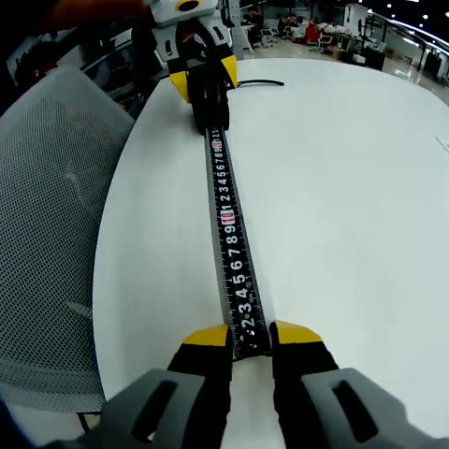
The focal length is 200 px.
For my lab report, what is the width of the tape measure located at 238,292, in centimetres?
2.6 centimetres or so.

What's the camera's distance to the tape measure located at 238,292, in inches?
Close to 5.0 inches.

